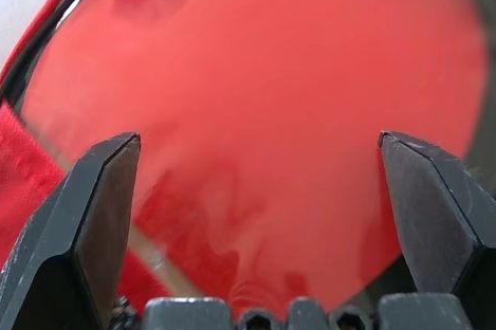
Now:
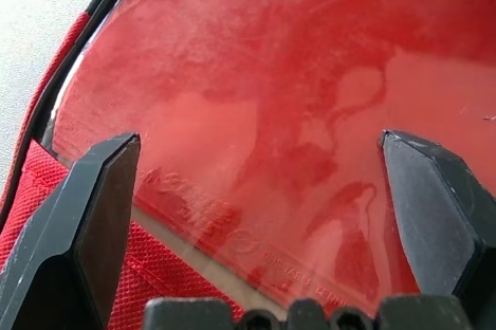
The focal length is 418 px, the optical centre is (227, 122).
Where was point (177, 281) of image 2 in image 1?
hidden
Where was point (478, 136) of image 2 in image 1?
hidden
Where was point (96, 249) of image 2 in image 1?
on the gripper
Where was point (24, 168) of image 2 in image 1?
out of view
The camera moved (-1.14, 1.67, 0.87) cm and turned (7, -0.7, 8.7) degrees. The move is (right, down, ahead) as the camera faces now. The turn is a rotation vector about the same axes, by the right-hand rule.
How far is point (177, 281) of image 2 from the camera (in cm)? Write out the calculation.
Same point in image 1: hidden, so can't triangulate
Estimated depth: about 11.9 cm
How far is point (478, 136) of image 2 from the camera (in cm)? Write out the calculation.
Same point in image 1: hidden, so can't triangulate
Estimated depth: about 13.7 cm
